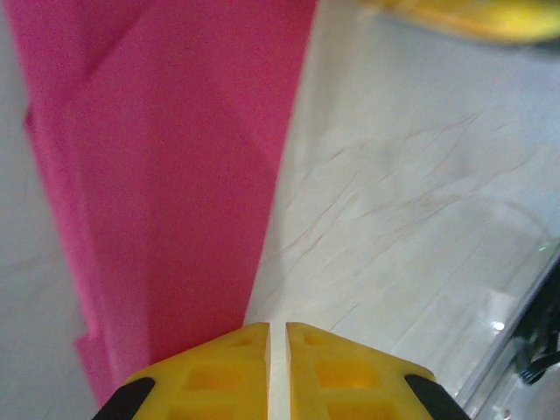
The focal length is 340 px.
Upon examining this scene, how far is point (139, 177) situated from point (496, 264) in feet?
0.690

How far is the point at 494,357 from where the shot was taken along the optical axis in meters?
0.239

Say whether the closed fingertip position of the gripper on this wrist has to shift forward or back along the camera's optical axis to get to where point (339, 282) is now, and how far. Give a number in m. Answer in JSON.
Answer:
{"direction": "forward", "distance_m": 0.025}

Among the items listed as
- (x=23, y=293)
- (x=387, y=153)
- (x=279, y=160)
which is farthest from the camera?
(x=387, y=153)

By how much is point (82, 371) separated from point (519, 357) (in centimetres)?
31.3

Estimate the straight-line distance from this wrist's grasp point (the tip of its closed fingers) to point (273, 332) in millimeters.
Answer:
11

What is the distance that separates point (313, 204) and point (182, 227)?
0.040 m

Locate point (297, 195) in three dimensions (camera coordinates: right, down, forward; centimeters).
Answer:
(0.6, -0.4, 9.7)

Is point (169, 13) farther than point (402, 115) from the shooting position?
No

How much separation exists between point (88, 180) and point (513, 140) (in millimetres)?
198

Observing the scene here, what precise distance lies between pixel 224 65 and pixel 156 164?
27 mm

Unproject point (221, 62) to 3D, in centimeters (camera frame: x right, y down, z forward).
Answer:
(-1.2, -3.3, 7.5)

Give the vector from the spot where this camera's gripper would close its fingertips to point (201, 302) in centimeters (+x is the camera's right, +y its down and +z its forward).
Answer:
(-1.9, -1.2, -0.7)

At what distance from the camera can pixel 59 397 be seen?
7.1 centimetres

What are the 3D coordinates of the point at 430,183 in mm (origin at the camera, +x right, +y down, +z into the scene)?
(62, -11, 138)

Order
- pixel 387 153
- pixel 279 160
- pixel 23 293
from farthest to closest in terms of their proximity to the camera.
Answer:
pixel 387 153
pixel 279 160
pixel 23 293

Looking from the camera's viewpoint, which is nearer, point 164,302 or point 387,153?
point 164,302

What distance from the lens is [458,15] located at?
2.87 inches

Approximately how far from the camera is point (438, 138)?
0.135 m

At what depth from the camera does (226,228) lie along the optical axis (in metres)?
0.086

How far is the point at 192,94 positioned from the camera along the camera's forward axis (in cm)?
7.3

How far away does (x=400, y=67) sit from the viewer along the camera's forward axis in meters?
0.111

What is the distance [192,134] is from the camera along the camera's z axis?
7.5cm

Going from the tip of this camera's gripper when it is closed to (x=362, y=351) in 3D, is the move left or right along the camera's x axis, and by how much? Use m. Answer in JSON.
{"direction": "right", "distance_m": 0.018}

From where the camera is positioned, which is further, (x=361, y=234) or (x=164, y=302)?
(x=361, y=234)

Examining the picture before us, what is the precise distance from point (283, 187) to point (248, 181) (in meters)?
0.012

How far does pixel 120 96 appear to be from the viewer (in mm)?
65
